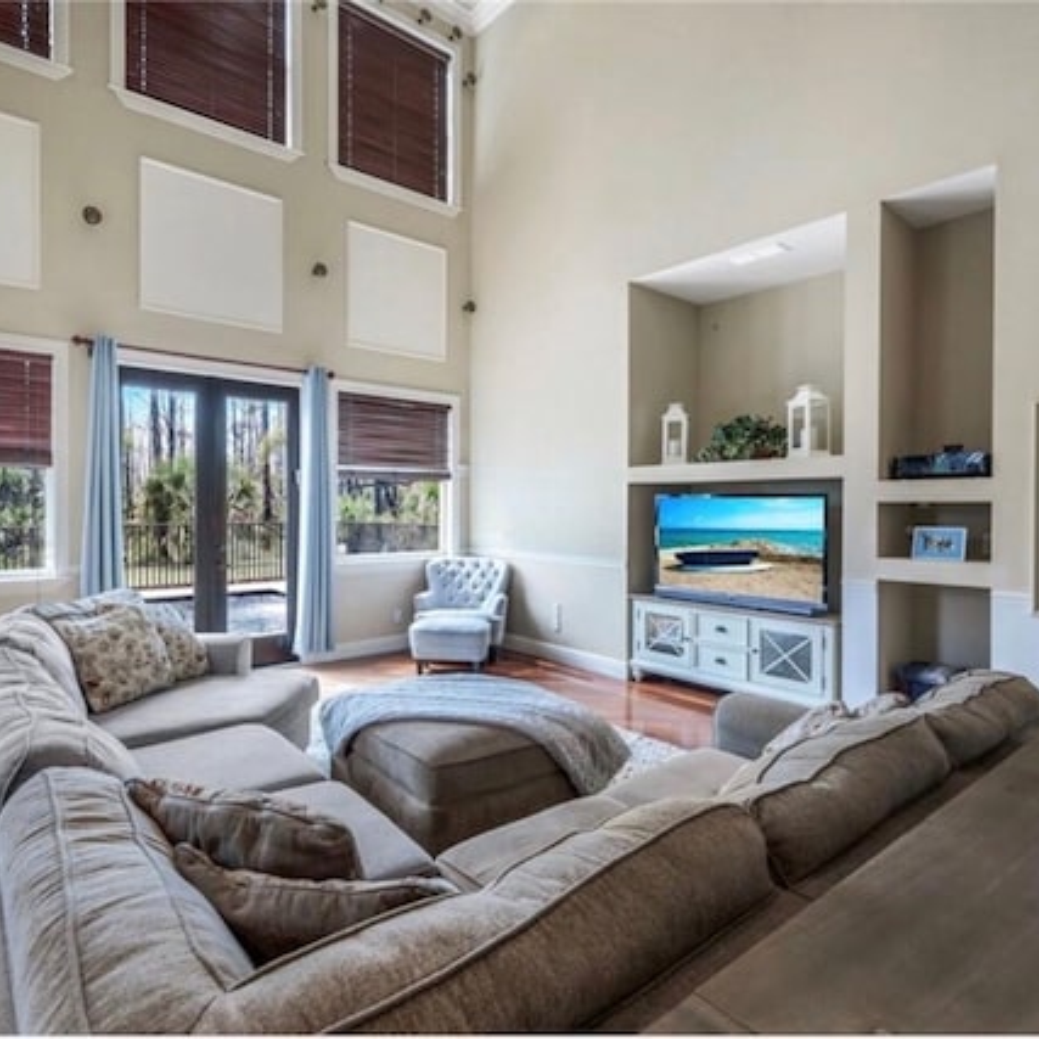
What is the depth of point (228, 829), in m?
1.137
